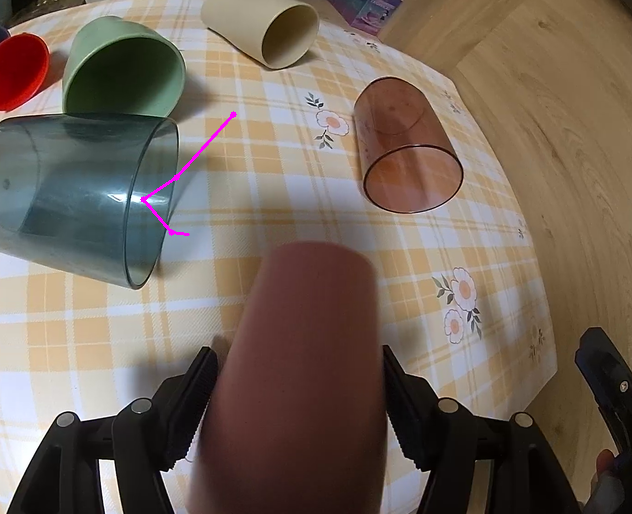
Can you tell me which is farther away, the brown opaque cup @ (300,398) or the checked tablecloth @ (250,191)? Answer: checked tablecloth
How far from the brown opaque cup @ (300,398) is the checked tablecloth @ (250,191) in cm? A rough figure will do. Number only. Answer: 12
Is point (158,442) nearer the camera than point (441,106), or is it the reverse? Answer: point (158,442)
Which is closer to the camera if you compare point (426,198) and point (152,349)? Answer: point (152,349)
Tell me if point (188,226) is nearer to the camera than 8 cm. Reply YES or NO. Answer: NO
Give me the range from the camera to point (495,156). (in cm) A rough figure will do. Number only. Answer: 40
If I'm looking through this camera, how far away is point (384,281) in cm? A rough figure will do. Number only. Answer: 18
